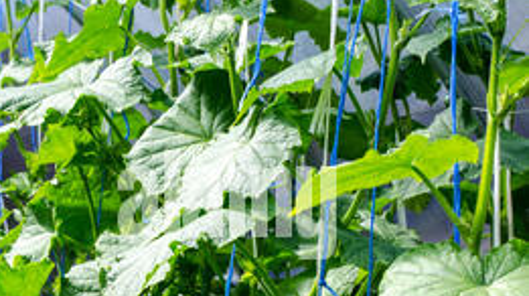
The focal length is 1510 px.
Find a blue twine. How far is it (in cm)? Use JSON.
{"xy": [378, 118], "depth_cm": 187.5}
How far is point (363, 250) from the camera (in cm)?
175.8
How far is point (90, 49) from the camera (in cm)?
221.8
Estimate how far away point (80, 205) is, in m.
2.341
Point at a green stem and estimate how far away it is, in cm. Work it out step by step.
Position in the image: (487, 146)
Edges: (477, 252), (499, 37)
Apparent span = sqrt((499 - 477)**2 + (252 - 37)**2) = 216 px
Physical span ~ 22.5 cm
Depth = focal length * physical span / apparent span = 1510 * 22.5 / 216 = 157.3 cm
